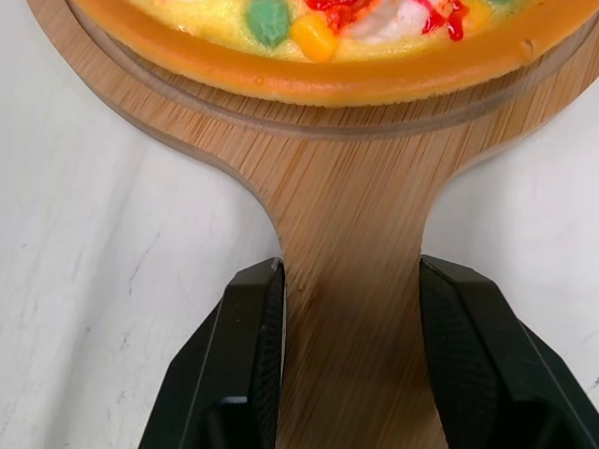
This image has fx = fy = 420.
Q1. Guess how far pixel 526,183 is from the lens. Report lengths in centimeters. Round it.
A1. 11

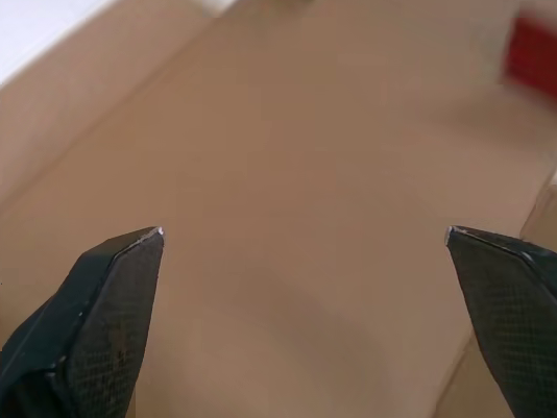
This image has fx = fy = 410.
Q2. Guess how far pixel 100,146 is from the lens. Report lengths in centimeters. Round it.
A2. 22

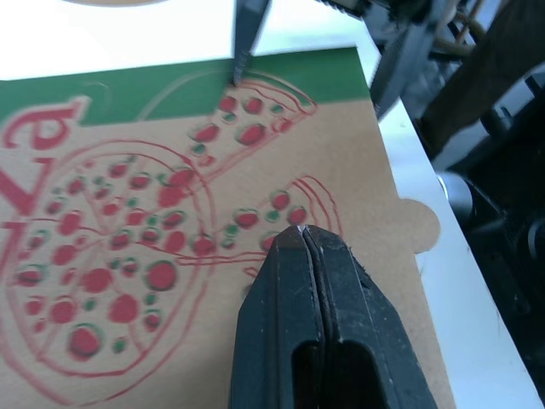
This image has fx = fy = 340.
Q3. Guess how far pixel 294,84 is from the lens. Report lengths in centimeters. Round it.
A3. 15

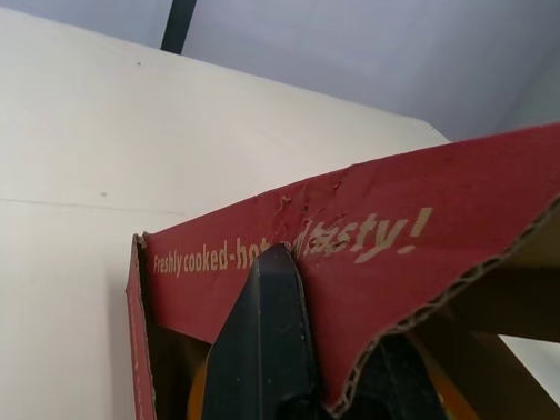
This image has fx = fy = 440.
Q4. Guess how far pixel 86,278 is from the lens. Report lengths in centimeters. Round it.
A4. 23

